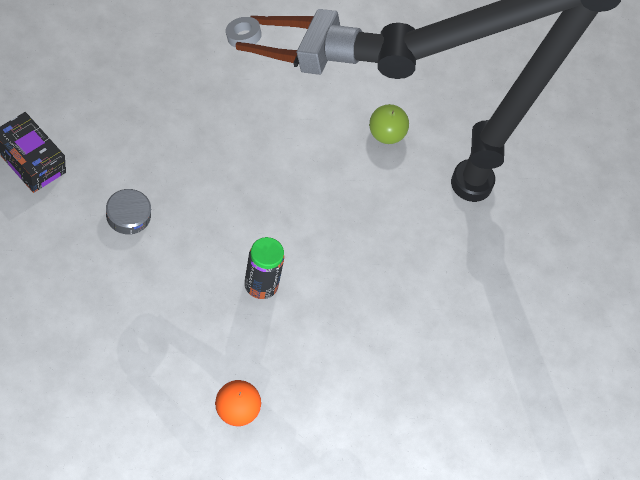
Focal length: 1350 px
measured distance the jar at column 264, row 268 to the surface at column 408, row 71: 0.4 m
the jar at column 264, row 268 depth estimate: 2.4 m
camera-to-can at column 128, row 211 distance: 2.5 m
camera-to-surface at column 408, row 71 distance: 2.3 m
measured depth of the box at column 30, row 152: 2.6 m
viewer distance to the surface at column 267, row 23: 2.4 m
